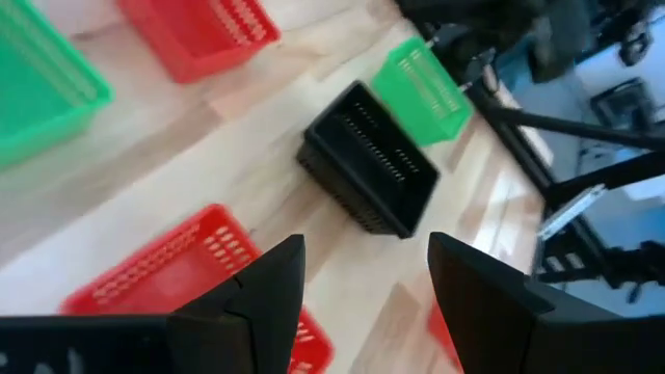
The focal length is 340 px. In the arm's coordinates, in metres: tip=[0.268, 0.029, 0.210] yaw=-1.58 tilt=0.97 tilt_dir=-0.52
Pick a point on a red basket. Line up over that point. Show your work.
Red basket: at (204, 250)
Spot straight below the gripper: (190, 310)
Error right in the image ≈ 0.001 m
Error up in the image ≈ 0.048 m
Image right, in the arm's axes = (cos(yaw), sin(yaw)) = (cos(-1.58), sin(-1.58)) = (-0.009, -1.000)
Image up, in the arm's axes = (-sin(yaw), cos(yaw)) = (1.000, -0.009)
Move = error right × image right + error up × image up = 0.001 × (-0.009, -1.000) + 0.048 × (1.000, -0.009) = (0.048, -0.001) m
Goal = tip + move = (0.268, 0.029) + (0.048, -0.001) = (0.316, 0.028) m
Length of the move = √(0.048² + (-0.001)²) = 0.048 m
Lined up to begin with (within 0.02 m)? 0.048 ≥ 0.02, so no
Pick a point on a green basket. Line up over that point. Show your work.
Green basket: at (434, 124)
Spot straight below the gripper: (190, 310)
Error right in the image ≈ 0.273 m
Error up in the image ≈ 0.266 m
Image right, in the arm's axes = (cos(yaw), sin(yaw)) = (cos(-1.58), sin(-1.58)) = (-0.009, -1.000)
Image up, in the arm's axes = (-sin(yaw), cos(yaw)) = (1.000, -0.009)
Move = error right × image right + error up × image up = 0.273 × (-0.009, -1.000) + 0.266 × (1.000, -0.009) = (0.264, -0.275) m
Goal = tip + move = (0.268, 0.029) + (0.264, -0.275) = (0.532, -0.246) m
Length of the move = √(0.264² + (-0.275)²) = 0.381 m
Lined up to begin with (within 0.02 m)? 0.381 ≥ 0.02, so no
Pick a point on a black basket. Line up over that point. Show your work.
Black basket: at (361, 157)
Spot straight below the gripper: (190, 310)
Error right in the image ≈ 0.169 m
Error up in the image ≈ 0.195 m
Image right, in the arm's axes = (cos(yaw), sin(yaw)) = (cos(-1.58), sin(-1.58)) = (-0.009, -1.000)
Image up, in the arm's axes = (-sin(yaw), cos(yaw)) = (1.000, -0.009)
Move = error right × image right + error up × image up = 0.169 × (-0.009, -1.000) + 0.195 × (1.000, -0.009) = (0.193, -0.171) m
Goal = tip + move = (0.268, 0.029) + (0.193, -0.171) = (0.461, -0.142) m
Length of the move = √(0.193² + (-0.171)²) = 0.258 m
Lined up to begin with (within 0.02 m)? 0.258 ≥ 0.02, so no
